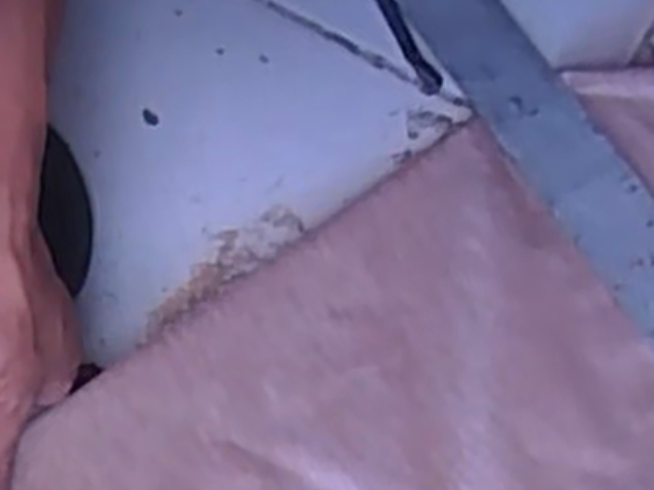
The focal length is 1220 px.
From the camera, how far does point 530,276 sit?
583 mm

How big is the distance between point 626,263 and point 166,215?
21.8 centimetres

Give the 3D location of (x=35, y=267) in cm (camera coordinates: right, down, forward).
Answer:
(-11.1, 0.8, 45.7)

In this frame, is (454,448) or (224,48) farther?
(224,48)

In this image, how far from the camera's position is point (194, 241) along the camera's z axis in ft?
1.92

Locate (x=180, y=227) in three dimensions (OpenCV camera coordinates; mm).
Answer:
(-71, -8, 586)

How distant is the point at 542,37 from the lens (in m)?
0.66

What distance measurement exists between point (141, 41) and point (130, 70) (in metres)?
0.02

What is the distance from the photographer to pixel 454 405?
0.56 meters

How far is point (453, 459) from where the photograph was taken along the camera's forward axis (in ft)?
1.79

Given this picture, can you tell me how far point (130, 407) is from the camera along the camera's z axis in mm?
516

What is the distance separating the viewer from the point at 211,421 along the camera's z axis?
53.7 centimetres

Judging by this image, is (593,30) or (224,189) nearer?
(224,189)

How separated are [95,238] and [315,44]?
156 mm

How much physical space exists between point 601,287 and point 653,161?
0.07 m

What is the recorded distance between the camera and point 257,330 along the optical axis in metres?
0.55

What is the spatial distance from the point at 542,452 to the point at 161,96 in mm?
252

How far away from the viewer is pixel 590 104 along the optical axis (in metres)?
0.63

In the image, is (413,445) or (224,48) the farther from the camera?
(224,48)

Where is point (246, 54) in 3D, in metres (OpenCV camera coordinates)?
(-0.042, -0.097, 0.631)

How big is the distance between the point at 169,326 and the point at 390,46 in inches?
7.82
